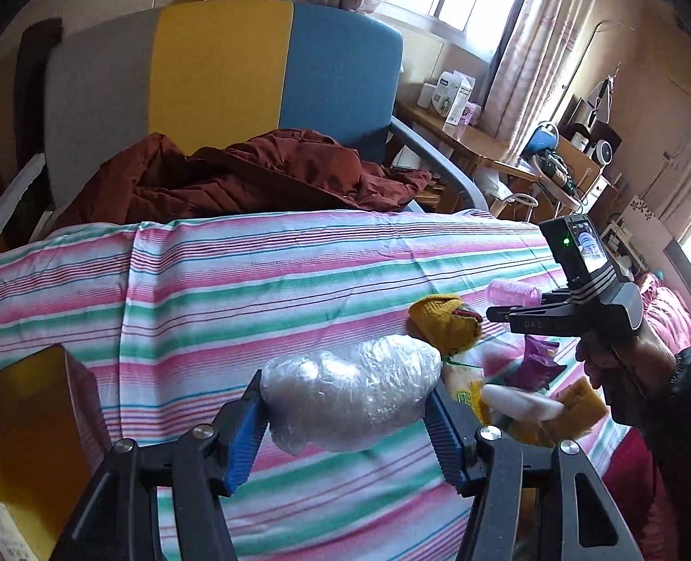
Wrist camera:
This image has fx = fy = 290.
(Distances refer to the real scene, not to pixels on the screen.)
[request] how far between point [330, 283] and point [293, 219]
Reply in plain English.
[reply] Taking depth into account, point [330, 283] and point [293, 219] are 11.2 cm apart.
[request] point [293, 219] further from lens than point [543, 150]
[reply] No
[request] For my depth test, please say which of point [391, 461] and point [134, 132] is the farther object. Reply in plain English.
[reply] When point [391, 461] and point [134, 132] are compared by camera distance, the farther is point [134, 132].
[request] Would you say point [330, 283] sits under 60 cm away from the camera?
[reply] Yes
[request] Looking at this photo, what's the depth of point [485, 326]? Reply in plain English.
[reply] The depth of point [485, 326] is 33.4 cm.
